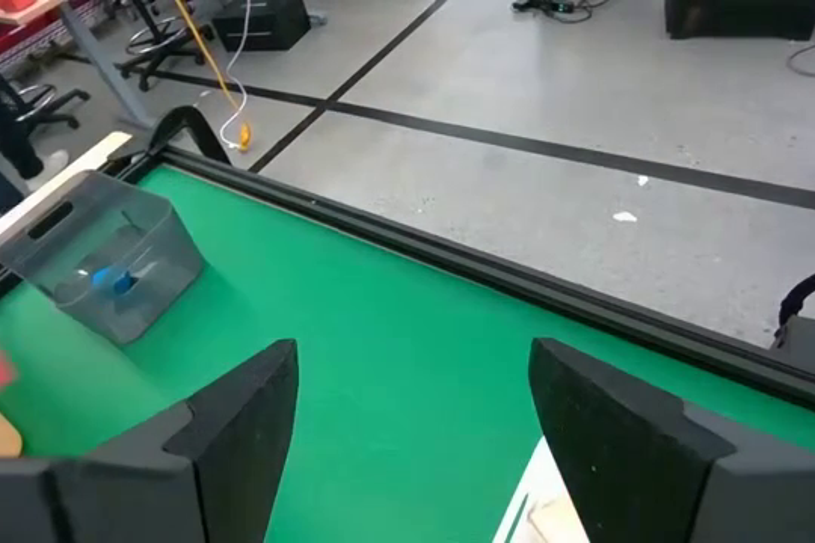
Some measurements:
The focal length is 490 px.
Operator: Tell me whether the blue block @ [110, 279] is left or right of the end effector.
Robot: left
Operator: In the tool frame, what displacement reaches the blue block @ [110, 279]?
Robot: 23.2 cm left, then 9.9 cm down, then 29.8 cm forward
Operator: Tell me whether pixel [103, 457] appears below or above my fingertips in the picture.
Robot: below
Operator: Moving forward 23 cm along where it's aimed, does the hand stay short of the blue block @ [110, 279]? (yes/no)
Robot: yes
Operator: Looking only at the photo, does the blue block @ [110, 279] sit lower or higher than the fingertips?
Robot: higher
